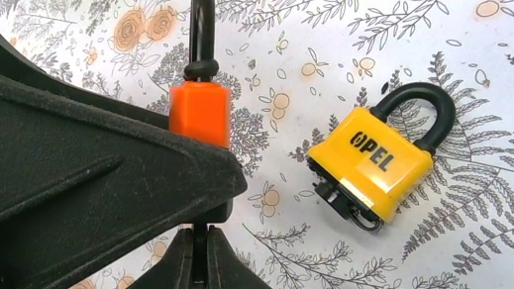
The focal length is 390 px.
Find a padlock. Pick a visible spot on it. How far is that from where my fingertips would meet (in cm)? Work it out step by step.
Where the fingertips would meet: at (201, 236), depth ≈ 14.9 cm
Padlock: at (368, 166), depth ≈ 17.4 cm
Ahead = object depth − fingertip depth = 17.4 − 14.9 = 2.5 cm
Right of the fingertips ≈ 7.5 cm
Down from the fingertips ≈ -2.8 cm
Total distance = √(ahead² + right² + down²) = √(2.5² + 7.5² + (-2.8)²) = 8.4 cm
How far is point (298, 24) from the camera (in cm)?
24.0
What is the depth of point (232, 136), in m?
0.257
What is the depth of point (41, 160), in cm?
10.0
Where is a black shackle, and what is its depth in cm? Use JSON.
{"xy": [428, 92], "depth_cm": 17.7}
